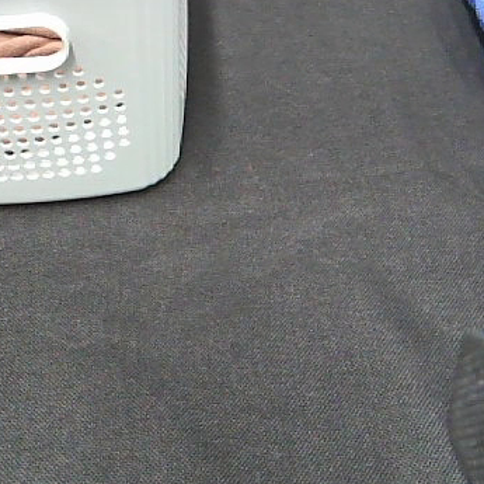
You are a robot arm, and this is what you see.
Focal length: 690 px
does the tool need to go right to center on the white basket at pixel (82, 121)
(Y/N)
N
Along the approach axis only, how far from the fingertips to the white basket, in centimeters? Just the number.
26.9
